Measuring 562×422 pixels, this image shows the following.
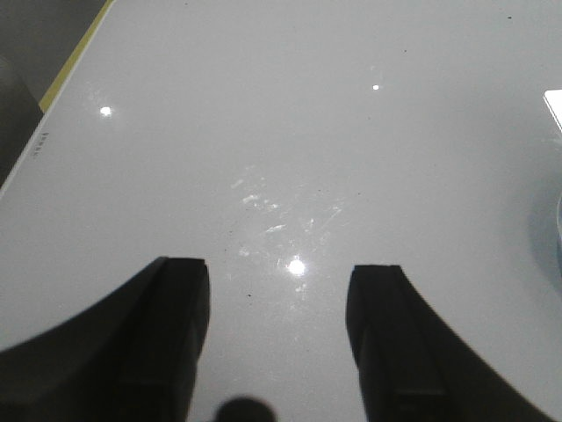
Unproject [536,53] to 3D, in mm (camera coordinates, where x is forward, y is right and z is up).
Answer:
(546, 321, 174)

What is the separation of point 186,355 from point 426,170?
391 mm

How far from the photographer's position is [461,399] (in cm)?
6.8

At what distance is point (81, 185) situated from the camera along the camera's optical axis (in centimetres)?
47.3

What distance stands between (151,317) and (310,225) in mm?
321

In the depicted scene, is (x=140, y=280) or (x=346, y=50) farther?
(x=346, y=50)

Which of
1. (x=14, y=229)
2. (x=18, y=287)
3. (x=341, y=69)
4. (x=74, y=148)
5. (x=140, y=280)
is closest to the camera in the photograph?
(x=140, y=280)

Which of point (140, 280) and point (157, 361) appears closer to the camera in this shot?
point (157, 361)

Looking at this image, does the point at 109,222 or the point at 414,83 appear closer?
the point at 109,222

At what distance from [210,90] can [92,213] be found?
0.219m

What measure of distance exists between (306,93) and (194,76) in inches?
6.38

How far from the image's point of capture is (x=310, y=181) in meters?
0.443

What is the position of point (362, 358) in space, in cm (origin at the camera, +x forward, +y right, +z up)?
(9.6, 1.8, -3.7)

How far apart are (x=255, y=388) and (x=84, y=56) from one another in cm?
55.5

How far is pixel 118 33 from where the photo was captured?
68.8 centimetres

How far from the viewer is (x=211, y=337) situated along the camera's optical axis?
34.6cm

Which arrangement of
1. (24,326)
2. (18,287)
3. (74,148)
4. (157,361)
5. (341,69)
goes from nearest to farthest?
(157,361) < (24,326) < (18,287) < (74,148) < (341,69)

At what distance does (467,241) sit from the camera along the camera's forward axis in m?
0.379

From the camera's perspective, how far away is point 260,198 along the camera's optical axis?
0.436m

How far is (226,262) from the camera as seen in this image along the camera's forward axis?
15.34 inches

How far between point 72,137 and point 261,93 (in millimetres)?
238

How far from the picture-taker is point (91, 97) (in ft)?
1.905

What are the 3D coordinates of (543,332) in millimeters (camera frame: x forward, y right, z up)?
(323, 195, -105)
